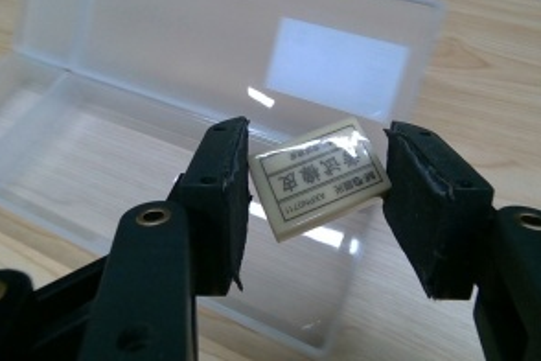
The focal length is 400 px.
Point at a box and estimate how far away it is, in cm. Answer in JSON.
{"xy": [177, 37], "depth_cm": 19.0}
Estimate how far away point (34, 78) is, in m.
0.235
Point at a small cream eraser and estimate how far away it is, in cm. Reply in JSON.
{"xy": [341, 181], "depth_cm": 9.8}
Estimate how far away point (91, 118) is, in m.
0.214
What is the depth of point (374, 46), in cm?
16.3
